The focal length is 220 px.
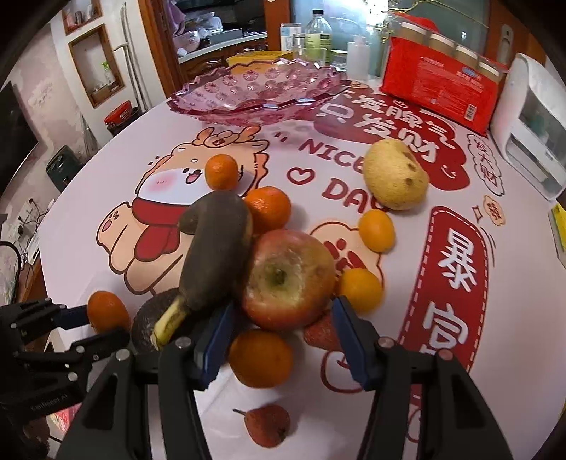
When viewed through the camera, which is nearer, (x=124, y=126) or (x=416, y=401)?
(x=416, y=401)

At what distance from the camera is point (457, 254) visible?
6.76 inches

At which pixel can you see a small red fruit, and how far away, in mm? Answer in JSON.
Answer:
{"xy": [265, 425], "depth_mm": 96}

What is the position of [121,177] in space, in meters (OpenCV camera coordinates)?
(-0.258, -0.105, 0.262)

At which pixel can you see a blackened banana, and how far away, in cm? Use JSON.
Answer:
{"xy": [215, 255], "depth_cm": 10.1}

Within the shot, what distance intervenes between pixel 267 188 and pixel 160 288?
131 millimetres

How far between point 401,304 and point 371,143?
217 mm

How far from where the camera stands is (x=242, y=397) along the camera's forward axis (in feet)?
0.416

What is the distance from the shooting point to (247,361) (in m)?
0.112

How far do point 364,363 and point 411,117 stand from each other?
436 millimetres

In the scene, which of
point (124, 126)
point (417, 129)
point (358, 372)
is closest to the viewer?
point (358, 372)

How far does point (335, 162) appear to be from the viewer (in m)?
0.239

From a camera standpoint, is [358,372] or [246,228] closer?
[358,372]

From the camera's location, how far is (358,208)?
204 millimetres

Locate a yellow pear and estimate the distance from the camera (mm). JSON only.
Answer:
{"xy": [394, 173], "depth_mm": 160}

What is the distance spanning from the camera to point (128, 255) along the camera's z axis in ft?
0.625

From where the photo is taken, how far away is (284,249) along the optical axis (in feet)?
0.394

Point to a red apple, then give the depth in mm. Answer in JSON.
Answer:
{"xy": [288, 279], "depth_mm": 115}

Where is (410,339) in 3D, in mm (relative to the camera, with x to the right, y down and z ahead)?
(101, 76, 140)

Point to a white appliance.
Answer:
[531, 124]

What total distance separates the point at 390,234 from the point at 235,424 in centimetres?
19.4

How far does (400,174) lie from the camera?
157 millimetres

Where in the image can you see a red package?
[439, 84]
